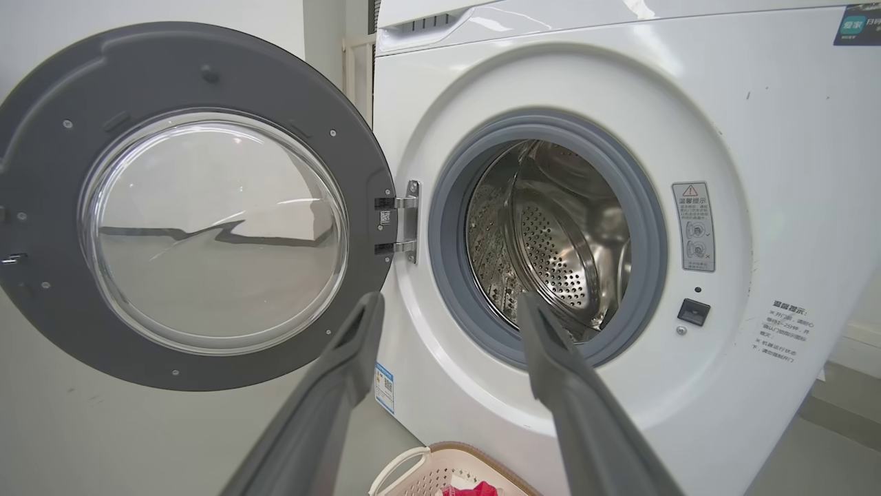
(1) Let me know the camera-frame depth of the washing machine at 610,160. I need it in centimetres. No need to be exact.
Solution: About 34cm
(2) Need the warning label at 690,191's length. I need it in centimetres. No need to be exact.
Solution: About 8cm
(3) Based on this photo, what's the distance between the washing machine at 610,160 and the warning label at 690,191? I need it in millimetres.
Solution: About 76mm
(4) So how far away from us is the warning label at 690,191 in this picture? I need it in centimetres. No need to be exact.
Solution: About 30cm
